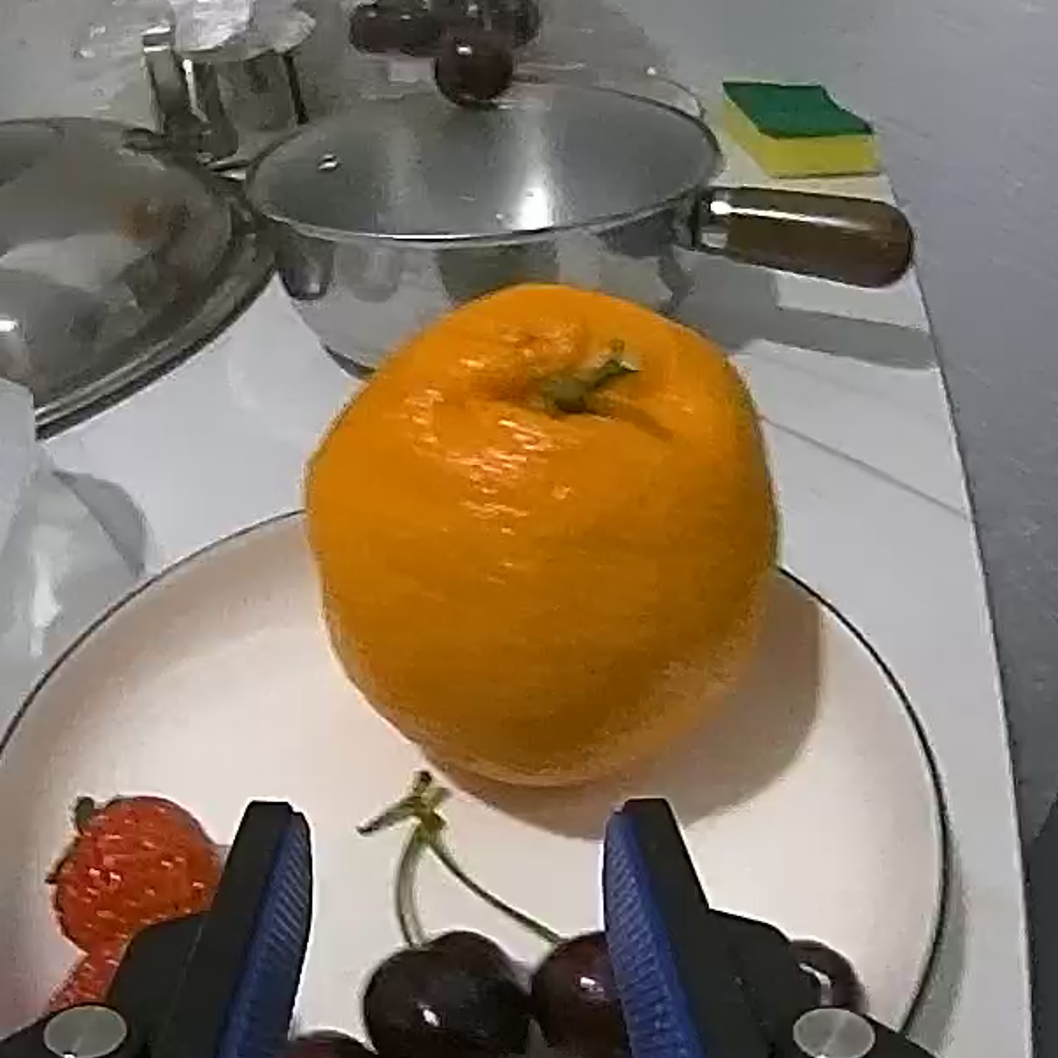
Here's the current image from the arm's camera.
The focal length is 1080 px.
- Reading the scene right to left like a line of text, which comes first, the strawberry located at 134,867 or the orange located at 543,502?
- The orange.
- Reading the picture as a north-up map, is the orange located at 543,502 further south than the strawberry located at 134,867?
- No.
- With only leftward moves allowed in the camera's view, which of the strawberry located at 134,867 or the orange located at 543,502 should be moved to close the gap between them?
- The orange.
